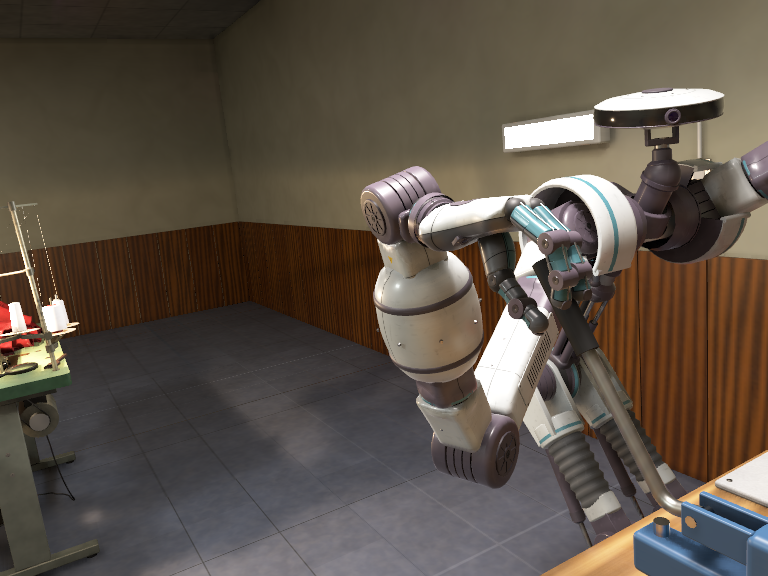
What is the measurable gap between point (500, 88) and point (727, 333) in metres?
1.577

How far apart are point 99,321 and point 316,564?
5.074 metres

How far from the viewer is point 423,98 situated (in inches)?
145.87

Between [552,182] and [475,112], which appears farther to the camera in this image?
[475,112]

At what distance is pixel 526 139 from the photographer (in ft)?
9.659

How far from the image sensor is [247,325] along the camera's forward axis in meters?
6.098

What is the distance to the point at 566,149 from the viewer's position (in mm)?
2845

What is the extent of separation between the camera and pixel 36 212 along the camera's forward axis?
6121 millimetres

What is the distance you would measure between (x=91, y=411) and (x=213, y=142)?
3.680m

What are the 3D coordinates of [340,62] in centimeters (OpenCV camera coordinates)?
(-31.0, -160.7, 447.7)

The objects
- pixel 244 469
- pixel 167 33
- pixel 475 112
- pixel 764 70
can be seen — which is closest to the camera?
pixel 764 70

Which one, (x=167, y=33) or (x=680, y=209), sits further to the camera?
(x=167, y=33)

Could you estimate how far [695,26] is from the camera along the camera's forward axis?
2234 millimetres

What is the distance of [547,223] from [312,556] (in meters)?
2.057

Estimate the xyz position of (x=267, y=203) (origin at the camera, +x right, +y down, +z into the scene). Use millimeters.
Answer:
(-1163, -844, 6271)

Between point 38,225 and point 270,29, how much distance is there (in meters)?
2.984

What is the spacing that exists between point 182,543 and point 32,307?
462.7 cm

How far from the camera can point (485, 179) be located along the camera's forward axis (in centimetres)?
336.2

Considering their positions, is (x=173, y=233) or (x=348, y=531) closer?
(x=348, y=531)

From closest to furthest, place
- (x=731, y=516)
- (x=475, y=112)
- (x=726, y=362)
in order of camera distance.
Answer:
(x=731, y=516)
(x=726, y=362)
(x=475, y=112)

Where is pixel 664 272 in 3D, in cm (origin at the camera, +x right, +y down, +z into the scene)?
(112.3, -6.2, 251.4)

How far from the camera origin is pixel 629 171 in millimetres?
2581

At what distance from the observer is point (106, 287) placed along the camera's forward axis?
650.8 centimetres
